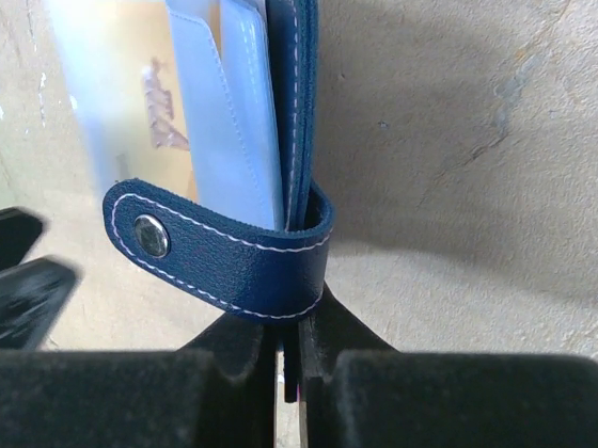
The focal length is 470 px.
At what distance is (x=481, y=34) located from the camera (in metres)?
0.115

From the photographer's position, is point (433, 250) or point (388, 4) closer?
point (388, 4)

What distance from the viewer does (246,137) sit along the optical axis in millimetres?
101

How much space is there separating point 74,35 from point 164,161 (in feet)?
0.178

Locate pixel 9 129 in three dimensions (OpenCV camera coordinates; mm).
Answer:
(-163, -53, 256)

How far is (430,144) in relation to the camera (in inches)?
5.29

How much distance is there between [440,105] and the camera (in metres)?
0.128

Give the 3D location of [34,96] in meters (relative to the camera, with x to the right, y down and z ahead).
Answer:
(-0.132, -0.064, 0.228)

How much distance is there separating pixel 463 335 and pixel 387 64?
93mm

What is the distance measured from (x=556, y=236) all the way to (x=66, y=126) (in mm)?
216

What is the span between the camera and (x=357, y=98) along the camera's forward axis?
140 mm

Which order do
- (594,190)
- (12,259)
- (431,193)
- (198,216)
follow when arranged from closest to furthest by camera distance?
(198,216) < (594,190) < (431,193) < (12,259)

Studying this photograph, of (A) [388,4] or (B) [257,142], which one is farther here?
(A) [388,4]

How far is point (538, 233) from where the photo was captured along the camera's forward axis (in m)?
0.130

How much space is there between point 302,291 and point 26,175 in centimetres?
24.3

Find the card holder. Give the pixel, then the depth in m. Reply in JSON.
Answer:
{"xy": [206, 139], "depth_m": 0.113}

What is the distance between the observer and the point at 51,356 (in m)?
0.034

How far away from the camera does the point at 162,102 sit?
6.41 inches
